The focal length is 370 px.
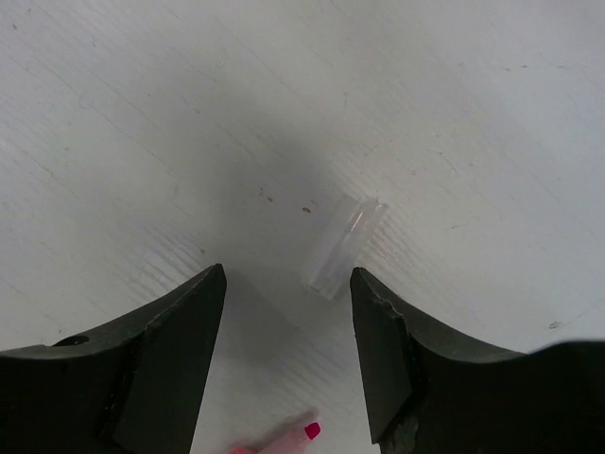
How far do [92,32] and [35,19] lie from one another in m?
0.02

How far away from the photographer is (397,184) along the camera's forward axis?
0.15 m

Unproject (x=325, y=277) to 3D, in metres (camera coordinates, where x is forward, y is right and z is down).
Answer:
(0.155, 0.010, 0.019)

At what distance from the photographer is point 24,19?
5.23 inches

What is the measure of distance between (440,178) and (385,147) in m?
0.03

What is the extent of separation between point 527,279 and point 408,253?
5.5 centimetres

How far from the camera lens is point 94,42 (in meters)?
0.14

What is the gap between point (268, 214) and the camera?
149 mm

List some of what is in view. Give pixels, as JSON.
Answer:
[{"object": "small clear stub", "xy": [343, 247]}]

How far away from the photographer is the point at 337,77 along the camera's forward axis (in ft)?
0.47

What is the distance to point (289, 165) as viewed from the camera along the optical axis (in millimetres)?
147

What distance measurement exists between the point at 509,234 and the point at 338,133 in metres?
0.09

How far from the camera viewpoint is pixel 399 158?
0.490 feet

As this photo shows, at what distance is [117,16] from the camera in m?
0.14

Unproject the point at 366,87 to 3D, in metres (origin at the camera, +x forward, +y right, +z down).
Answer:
(0.144, 0.025, -0.057)
